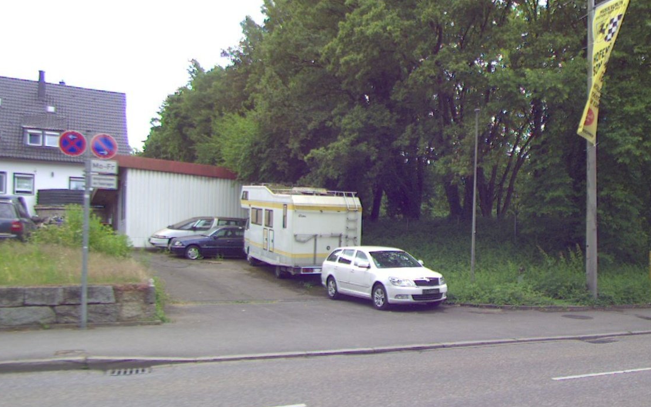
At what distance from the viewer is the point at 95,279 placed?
432 inches

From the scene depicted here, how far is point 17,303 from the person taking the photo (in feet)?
33.9

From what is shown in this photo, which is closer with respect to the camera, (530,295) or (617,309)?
(617,309)

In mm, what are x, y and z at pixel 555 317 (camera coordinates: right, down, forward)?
(4971, 2357, 11854)

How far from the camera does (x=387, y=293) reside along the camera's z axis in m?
13.6

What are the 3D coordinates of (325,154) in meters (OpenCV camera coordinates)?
(0.06, -1.56, 19.87)

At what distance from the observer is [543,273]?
15301mm

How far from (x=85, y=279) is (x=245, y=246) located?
13323mm

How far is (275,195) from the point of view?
19506 millimetres

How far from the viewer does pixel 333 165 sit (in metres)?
20.4

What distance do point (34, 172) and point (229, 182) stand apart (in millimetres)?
19834

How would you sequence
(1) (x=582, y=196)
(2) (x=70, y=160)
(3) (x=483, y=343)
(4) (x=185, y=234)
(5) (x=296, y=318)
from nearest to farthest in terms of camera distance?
(3) (x=483, y=343), (5) (x=296, y=318), (1) (x=582, y=196), (4) (x=185, y=234), (2) (x=70, y=160)

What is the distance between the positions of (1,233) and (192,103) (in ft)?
119

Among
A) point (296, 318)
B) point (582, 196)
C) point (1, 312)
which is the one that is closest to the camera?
point (1, 312)

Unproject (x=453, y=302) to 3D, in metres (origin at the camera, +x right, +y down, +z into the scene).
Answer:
(3.21, 2.38, 14.07)

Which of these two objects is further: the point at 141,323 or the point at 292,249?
the point at 292,249

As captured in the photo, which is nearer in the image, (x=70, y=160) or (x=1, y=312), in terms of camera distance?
(x=1, y=312)

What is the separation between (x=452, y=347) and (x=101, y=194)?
1377 inches

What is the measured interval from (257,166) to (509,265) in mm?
14311

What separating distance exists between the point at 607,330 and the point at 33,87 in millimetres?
46509

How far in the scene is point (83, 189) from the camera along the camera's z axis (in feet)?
137

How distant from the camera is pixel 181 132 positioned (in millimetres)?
58378

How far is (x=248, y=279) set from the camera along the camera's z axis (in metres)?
18.4
